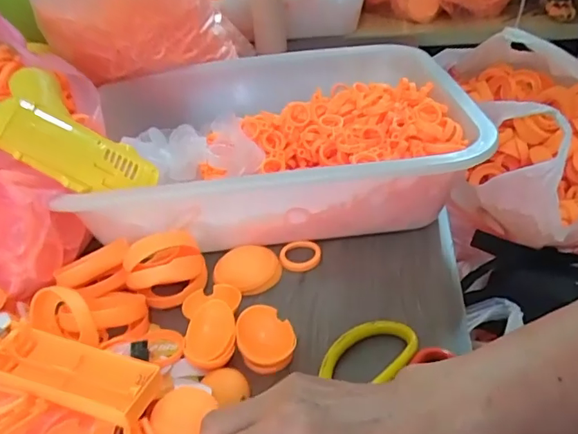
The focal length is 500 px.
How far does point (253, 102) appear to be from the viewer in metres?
0.62

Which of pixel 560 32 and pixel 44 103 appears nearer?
pixel 44 103

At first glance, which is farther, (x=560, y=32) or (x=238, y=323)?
(x=560, y=32)

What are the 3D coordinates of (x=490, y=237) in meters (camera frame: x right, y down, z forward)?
(0.254, 0.026, 0.628)

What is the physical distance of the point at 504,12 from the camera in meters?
0.94

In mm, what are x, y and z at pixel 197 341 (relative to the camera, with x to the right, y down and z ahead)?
(-62, 85, 341)

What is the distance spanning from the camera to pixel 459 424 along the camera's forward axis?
22.8 centimetres

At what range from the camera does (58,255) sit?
0.40 meters

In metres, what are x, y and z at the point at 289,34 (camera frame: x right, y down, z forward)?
(0.001, -0.347, 0.947)

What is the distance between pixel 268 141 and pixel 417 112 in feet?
0.49

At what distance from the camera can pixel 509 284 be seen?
1.993 ft

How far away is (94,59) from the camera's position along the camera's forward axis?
0.55 metres

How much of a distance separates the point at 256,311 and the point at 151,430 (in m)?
0.10

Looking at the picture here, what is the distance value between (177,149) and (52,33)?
18.3cm

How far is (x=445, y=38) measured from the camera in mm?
898

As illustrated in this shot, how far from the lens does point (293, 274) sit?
415mm

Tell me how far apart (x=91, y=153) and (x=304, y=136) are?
19.6 centimetres

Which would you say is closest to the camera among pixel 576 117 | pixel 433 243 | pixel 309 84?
pixel 433 243

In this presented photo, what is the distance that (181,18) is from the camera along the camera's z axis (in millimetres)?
564

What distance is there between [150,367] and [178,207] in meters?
0.14

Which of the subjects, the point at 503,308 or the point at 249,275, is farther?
the point at 503,308

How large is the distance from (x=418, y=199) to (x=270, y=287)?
0.14 metres

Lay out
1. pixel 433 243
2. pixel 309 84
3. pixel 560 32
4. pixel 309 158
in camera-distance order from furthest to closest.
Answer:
pixel 560 32 → pixel 309 84 → pixel 309 158 → pixel 433 243
